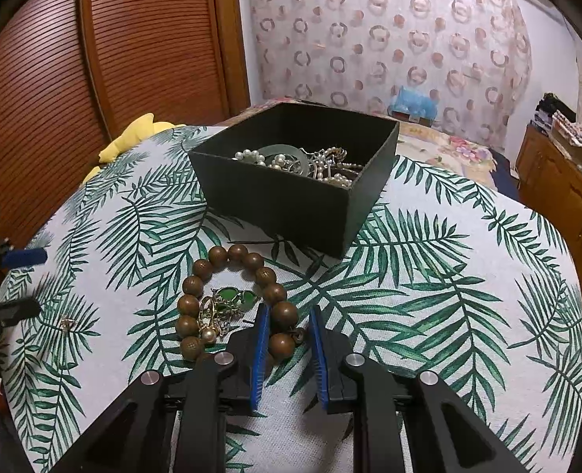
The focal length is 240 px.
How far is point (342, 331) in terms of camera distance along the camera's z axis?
0.12m

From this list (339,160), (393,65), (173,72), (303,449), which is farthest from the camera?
(393,65)

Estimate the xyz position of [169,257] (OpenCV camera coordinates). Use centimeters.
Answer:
(-9.3, 1.5, 16.9)

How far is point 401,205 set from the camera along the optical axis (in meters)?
0.19

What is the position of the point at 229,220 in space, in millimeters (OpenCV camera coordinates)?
(-49, -13, 191)

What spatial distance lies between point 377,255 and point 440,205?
0.09 metres

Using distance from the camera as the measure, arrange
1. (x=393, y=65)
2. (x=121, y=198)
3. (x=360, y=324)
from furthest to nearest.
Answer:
1. (x=393, y=65)
2. (x=121, y=198)
3. (x=360, y=324)

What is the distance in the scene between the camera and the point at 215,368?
0.230ft

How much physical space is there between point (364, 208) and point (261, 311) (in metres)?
0.10

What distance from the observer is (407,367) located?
0.337ft

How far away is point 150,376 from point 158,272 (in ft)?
0.37

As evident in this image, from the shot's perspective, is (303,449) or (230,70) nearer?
(303,449)

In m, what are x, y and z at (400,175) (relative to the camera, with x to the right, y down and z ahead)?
(0.110, -0.063, 0.223)

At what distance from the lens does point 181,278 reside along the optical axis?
155mm

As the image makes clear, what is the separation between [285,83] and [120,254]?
2.24 meters

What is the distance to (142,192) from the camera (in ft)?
0.80

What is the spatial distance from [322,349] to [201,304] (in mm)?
83

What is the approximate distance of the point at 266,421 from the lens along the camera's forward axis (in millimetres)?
91

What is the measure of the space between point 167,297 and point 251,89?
2469 millimetres

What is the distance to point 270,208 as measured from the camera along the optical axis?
0.513 ft

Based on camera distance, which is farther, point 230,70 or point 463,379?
point 230,70

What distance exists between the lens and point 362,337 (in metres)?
0.12
